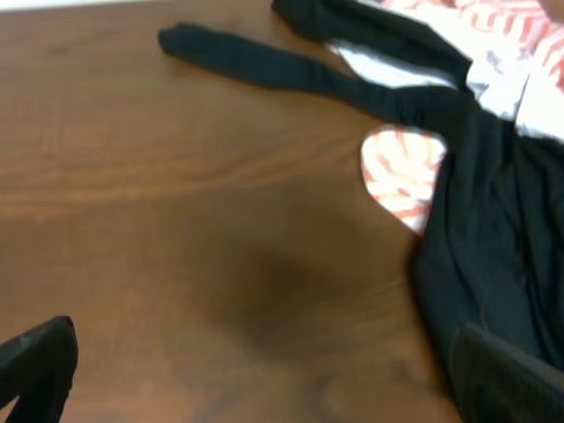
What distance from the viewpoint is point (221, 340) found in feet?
0.960

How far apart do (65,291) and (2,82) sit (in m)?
0.282

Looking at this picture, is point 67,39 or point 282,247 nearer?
point 282,247

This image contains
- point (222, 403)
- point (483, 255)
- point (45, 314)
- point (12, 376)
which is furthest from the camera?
point (483, 255)

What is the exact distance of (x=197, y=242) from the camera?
33.4 cm

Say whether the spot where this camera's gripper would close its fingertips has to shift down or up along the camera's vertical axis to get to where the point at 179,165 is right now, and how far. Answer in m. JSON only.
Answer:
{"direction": "up", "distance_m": 0.081}

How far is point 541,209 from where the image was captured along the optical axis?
0.351m

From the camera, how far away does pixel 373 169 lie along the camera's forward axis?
1.190 feet

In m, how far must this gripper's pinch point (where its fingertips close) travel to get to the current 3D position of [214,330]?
0.215

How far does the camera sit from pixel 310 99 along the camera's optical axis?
17.26 inches

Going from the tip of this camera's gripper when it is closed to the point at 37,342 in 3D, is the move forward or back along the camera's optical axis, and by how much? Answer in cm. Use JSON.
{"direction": "back", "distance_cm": 1.7}

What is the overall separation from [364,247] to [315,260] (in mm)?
47

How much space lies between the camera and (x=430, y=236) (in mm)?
340

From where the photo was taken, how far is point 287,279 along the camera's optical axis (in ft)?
1.061

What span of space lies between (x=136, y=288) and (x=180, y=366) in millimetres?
73

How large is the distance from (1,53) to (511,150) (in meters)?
0.585

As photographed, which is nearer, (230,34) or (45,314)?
(45,314)

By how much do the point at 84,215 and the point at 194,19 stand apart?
0.316 m

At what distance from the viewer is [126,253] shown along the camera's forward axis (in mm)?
323

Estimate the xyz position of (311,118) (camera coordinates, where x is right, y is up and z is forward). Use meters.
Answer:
(0.033, 0.103, 0.424)

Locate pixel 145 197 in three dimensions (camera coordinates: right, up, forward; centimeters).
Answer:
(-12.9, 1.3, 35.3)

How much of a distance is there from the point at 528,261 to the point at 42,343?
363 mm

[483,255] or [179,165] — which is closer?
[483,255]

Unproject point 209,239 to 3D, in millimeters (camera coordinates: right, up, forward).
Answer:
(-65, -25, 337)

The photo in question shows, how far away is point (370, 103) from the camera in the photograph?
427mm

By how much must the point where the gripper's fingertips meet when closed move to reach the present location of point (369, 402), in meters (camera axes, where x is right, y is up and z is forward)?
(0.068, -0.104, 0.184)

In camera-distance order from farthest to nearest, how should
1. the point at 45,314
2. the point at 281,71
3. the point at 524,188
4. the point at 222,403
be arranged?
the point at 281,71 → the point at 524,188 → the point at 45,314 → the point at 222,403
